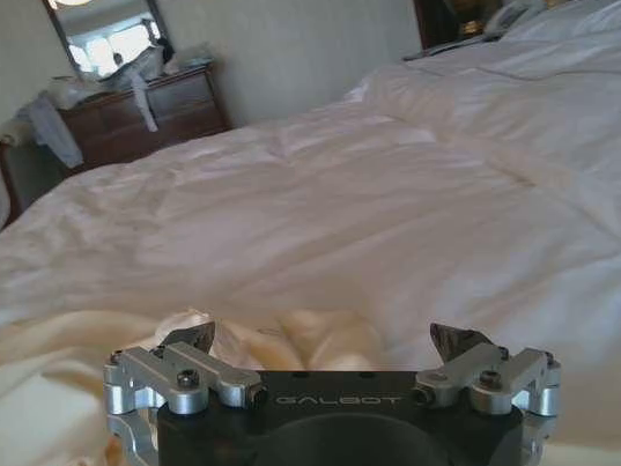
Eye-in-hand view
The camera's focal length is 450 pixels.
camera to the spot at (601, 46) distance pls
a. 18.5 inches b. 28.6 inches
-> b
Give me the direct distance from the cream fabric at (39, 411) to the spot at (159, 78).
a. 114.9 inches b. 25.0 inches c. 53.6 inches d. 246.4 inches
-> a
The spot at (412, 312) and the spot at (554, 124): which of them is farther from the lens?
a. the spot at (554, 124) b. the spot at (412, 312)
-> a
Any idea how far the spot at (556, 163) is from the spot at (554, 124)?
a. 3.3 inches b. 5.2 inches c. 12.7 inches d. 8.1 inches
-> a
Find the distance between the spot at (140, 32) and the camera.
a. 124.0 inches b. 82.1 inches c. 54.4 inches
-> a
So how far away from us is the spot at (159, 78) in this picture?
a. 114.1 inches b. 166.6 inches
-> a
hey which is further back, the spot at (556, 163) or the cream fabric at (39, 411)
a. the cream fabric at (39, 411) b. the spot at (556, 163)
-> b
